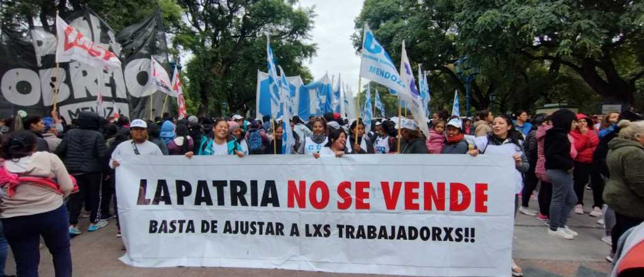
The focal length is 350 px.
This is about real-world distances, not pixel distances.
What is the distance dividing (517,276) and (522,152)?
127cm

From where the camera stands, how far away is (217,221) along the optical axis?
3.81 m

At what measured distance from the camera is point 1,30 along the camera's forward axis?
30.6ft

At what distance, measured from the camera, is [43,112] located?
9227mm

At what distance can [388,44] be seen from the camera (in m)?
24.7

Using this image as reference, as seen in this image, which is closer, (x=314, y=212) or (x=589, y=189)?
(x=314, y=212)

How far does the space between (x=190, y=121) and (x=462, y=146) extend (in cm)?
538

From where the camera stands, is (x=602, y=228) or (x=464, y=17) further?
(x=464, y=17)

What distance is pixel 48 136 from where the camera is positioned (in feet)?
17.4

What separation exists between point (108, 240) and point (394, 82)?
432 cm

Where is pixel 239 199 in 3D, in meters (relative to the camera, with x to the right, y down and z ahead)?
(-0.89, 0.66, 3.80)

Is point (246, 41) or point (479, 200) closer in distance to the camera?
point (479, 200)

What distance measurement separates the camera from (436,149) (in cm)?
466

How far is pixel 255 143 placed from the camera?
593 cm

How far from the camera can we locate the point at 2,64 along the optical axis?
348 inches

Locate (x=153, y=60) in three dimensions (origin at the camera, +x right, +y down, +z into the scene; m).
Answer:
(-3.97, -1.83, 8.32)

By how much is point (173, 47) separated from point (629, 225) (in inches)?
1118

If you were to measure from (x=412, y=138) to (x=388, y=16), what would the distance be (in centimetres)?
2483

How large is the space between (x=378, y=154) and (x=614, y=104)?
2043 centimetres

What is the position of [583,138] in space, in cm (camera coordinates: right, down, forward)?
(429, 1, 580)

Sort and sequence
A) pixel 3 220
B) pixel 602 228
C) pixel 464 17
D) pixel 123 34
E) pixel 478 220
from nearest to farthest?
pixel 3 220, pixel 478 220, pixel 602 228, pixel 123 34, pixel 464 17

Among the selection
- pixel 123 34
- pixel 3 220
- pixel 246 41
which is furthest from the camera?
pixel 246 41

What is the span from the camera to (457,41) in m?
18.0
